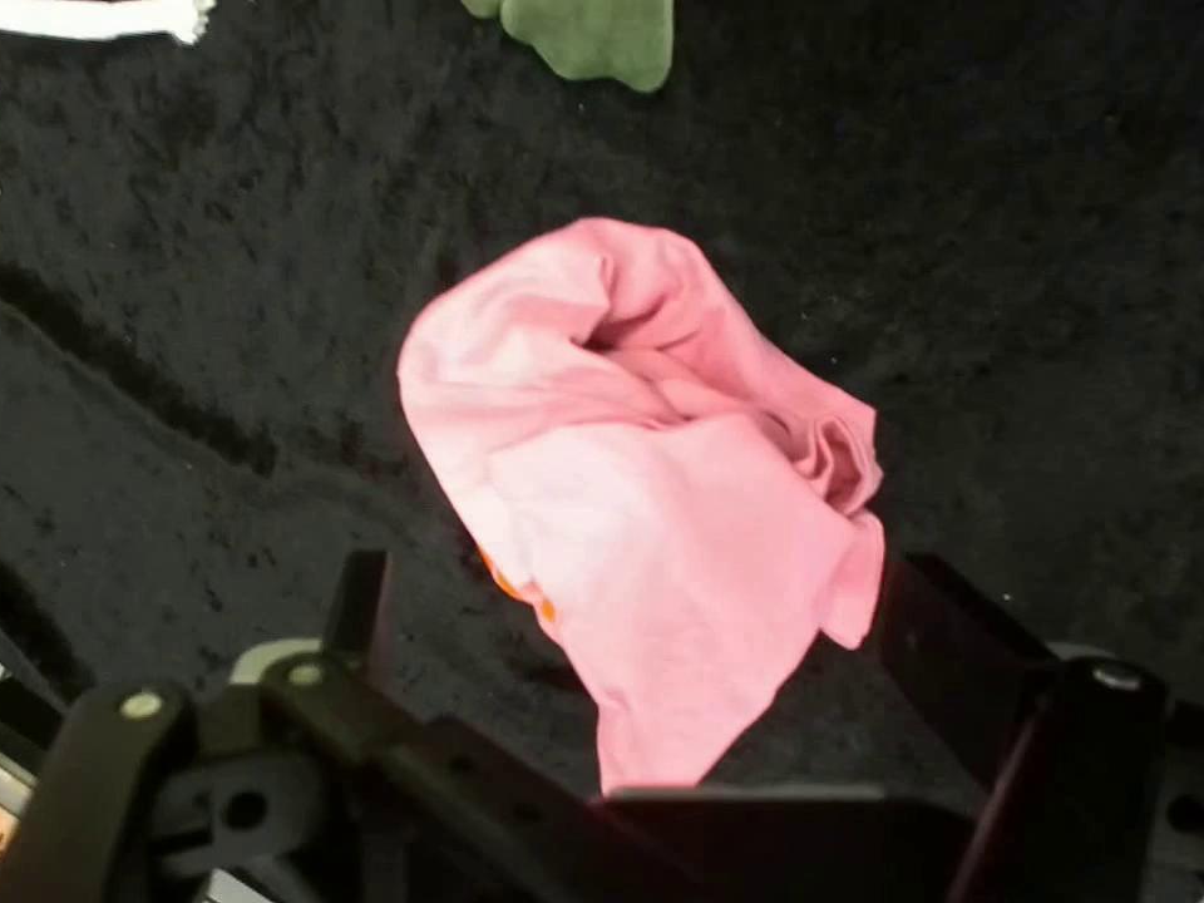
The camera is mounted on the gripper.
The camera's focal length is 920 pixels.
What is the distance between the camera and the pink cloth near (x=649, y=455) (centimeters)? 27.1 cm
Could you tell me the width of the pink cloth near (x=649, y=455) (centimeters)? 13.5 cm
